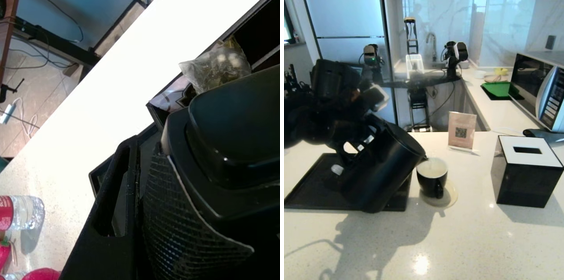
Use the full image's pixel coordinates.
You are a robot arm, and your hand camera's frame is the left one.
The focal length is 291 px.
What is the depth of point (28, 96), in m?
2.427
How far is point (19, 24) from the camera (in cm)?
114.8
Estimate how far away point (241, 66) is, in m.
0.233
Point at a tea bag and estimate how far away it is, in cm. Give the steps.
Position in the image: (216, 66)
Edge pixels: (188, 80), (244, 55)
Apparent span = sqrt((244 - 188)**2 + (80 - 55)**2) = 61 px
True span ~ 4.9 cm
Distance from the camera = focal length * true span / apparent span = 291 * 4.9 / 61 = 23.4 cm
